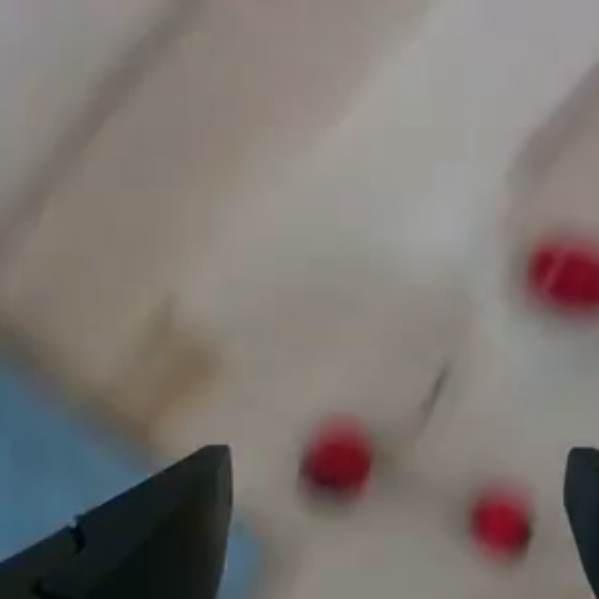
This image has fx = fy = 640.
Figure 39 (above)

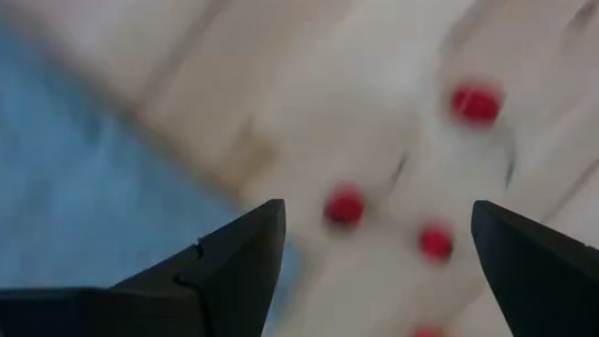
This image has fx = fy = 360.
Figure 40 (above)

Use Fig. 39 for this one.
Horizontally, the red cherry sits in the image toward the right.
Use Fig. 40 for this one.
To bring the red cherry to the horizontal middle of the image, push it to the left.
